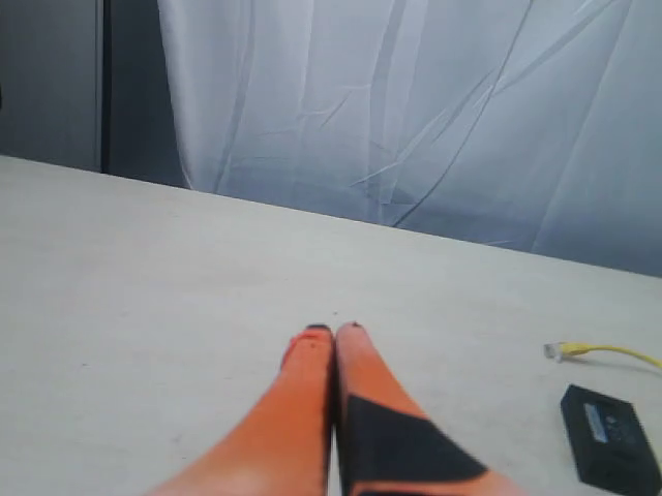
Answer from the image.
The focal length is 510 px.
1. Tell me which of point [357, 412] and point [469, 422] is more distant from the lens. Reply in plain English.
Of point [357, 412] and point [469, 422], the more remote from the camera is point [469, 422].
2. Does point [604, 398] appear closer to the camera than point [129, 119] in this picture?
Yes
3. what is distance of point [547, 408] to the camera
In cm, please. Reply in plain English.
The photo places point [547, 408] at a depth of 43.5cm.
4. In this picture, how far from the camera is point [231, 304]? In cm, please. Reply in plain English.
The photo places point [231, 304] at a depth of 47.0cm.
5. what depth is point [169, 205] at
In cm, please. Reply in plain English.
From the lens, point [169, 205] is about 62.5cm away.
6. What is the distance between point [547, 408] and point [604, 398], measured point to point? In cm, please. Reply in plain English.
The estimated distance from point [604, 398] to point [547, 408] is 4.6cm.
